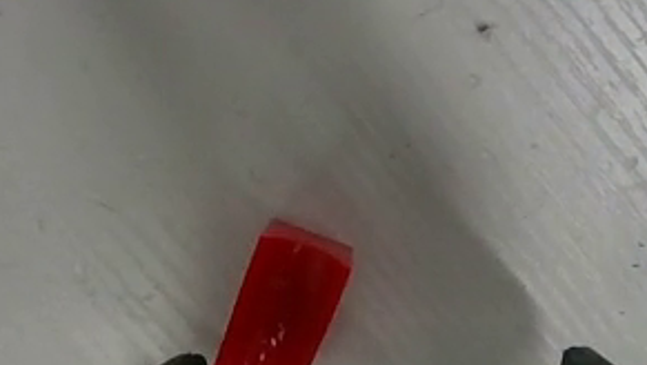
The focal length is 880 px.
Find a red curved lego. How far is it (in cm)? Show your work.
Pixel: (301, 272)
Edge pixels: (239, 300), (325, 335)
Size in pixels = sqrt((325 - 239)^2 + (335 - 300)^2) = 93 px
Physical size: about 1.6 cm
Distance from the camera = focal length * physical size / size in pixels = 880 * 1.6 / 93 = 15.1 cm
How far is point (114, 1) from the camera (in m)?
0.146
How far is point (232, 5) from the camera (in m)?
0.146
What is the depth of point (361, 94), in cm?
15.1
